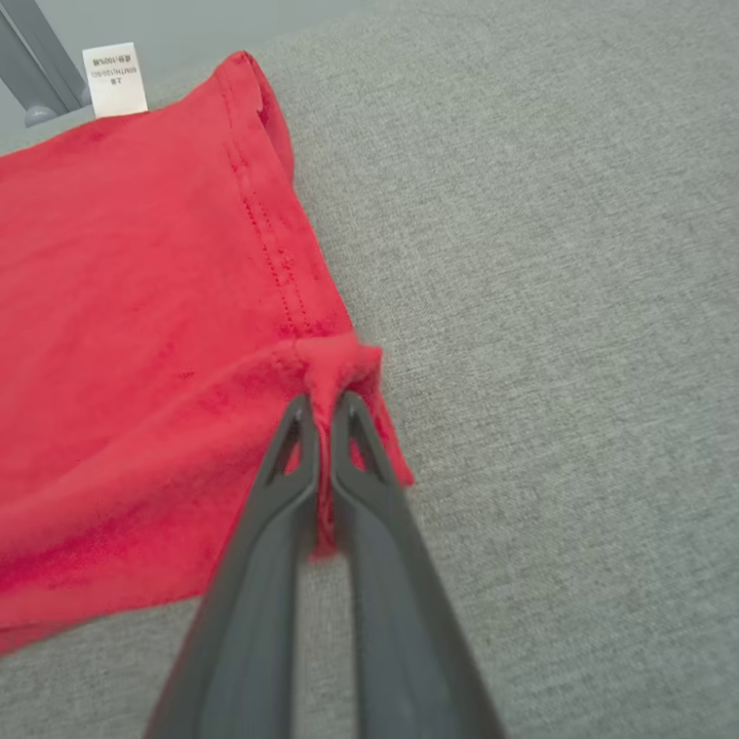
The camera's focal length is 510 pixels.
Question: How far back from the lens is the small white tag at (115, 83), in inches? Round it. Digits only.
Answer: 10

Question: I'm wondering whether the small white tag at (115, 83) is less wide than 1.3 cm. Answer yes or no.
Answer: no

